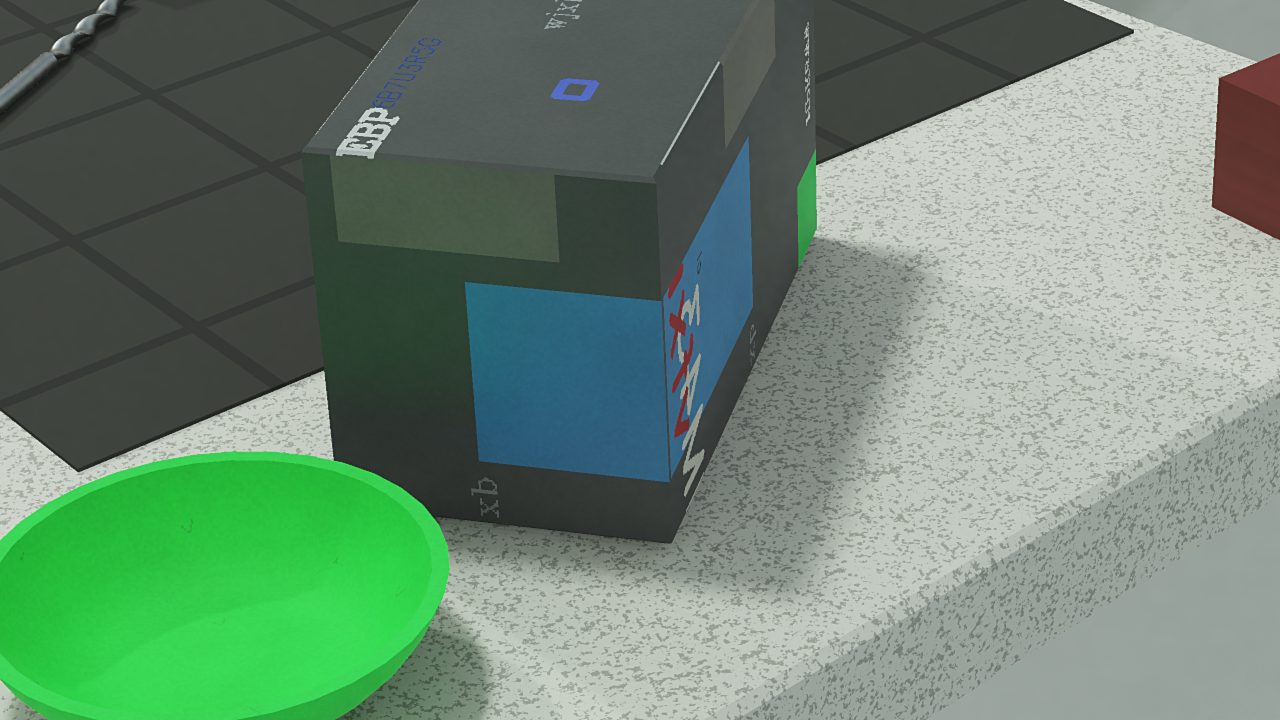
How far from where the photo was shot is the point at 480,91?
57.5 centimetres

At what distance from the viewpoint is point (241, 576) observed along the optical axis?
0.571 metres

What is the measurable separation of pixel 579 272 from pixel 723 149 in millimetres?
48

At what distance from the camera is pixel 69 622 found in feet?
1.827

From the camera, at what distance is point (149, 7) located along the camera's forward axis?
2.607ft

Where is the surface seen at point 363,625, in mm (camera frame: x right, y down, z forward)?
(-48, 46, 556)

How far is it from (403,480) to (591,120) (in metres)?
0.077

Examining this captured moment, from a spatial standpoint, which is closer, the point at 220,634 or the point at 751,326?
the point at 220,634

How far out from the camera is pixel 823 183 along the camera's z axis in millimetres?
702

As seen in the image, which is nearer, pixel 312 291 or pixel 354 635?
pixel 354 635

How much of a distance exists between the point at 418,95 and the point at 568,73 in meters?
0.027

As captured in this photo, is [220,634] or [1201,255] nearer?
[220,634]

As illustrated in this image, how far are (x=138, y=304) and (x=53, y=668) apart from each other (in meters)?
0.136

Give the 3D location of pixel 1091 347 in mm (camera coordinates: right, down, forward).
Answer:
(89, -2, 637)

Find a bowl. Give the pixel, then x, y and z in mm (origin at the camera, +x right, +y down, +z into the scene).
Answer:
(217,591), at (-74, 41, 569)

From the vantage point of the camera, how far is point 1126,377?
24.69 inches

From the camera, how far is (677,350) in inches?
22.45

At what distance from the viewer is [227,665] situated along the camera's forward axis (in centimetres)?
55.0
